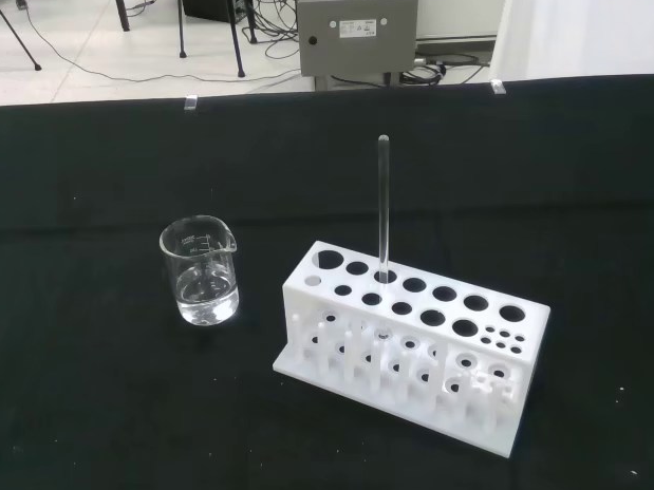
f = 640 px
If you measured straight from the white test tube rack near column 413, row 342 to the spot at pixel column 398, row 321 with a ruler, what would you get (cm)? Digits only. 2.4
Under 30 cm from the camera, the white test tube rack near column 413, row 342? Return a boolean. False
In this picture, how far from the camera is the spot at pixel column 146, row 208 (cm)? Digits only. 83.6
what depth is the spot at pixel column 398, row 321 at
(in cm) Digits only. 55.2
Determine whether the spot at pixel column 124, row 83 is positioned at a distance of less than 500 cm from the camera. Return a boolean. True
Could you work out the distance between the spot at pixel column 373, row 151 and the spot at pixel column 351, row 350 (cm)? Digits only. 41.5
Give me the range from the camera to the spot at pixel column 373, row 151. (in cm) Digits only. 92.4
What distance separates the spot at pixel column 237, row 454 from the camera (cm)? Digits only. 56.0
